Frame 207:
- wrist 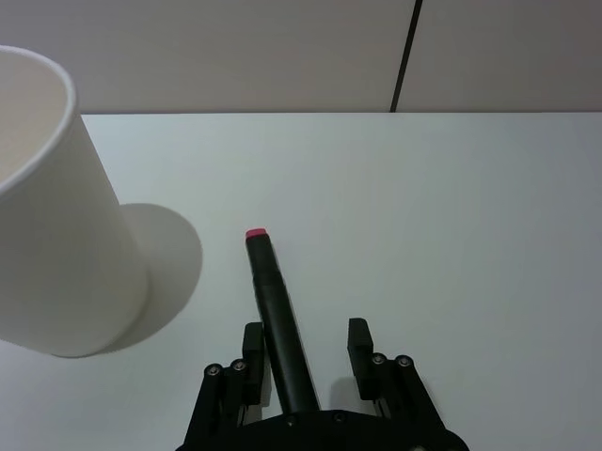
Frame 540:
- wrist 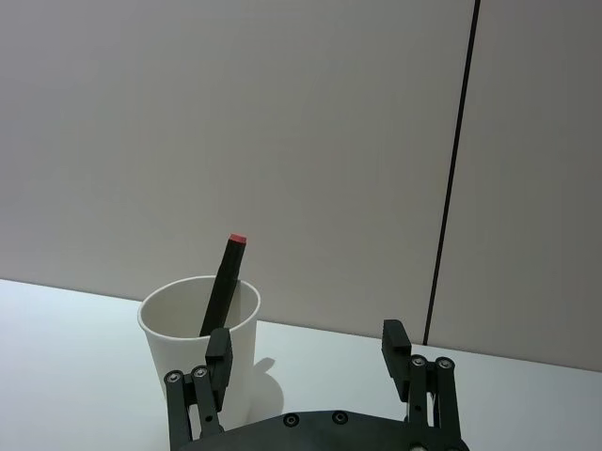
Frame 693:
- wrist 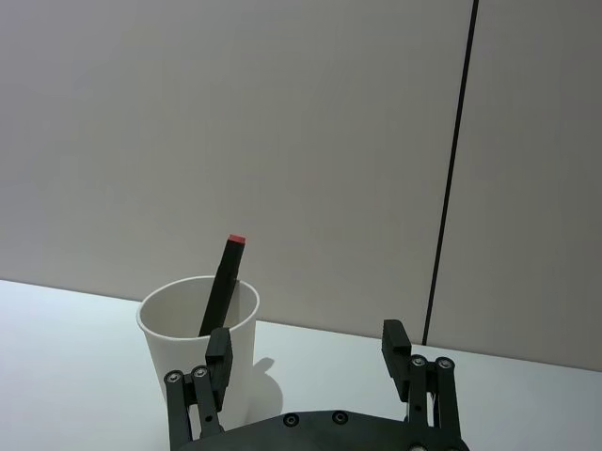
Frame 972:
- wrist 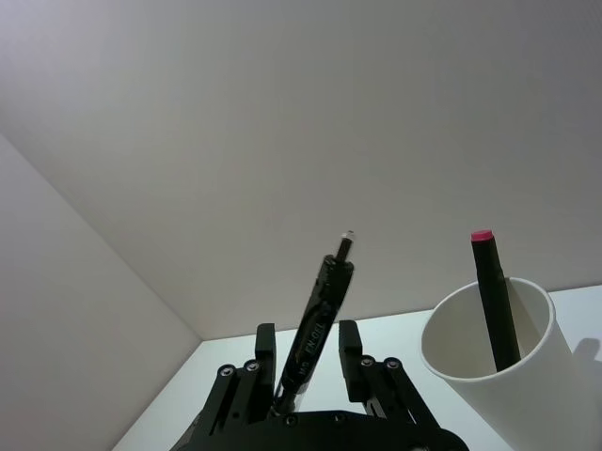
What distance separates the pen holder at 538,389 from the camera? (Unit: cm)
20.5 cm

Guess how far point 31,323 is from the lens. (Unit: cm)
67.6 cm

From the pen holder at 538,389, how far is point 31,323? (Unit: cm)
78.9 cm

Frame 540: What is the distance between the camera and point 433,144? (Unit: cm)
33.2 cm

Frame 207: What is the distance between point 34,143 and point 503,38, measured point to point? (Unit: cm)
27.2 cm

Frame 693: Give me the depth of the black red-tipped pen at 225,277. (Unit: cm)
29.6 cm

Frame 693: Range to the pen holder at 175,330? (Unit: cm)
30.0 cm

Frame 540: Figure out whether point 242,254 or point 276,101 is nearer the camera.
Point 242,254

